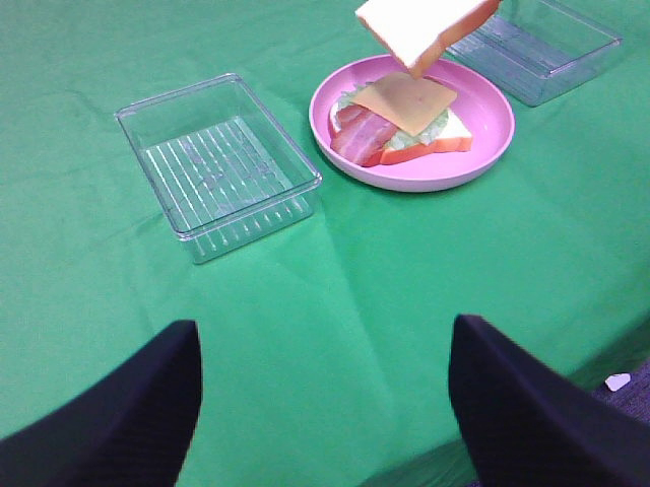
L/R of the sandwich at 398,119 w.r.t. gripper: Right
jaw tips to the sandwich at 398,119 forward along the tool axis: 41.0 centimetres
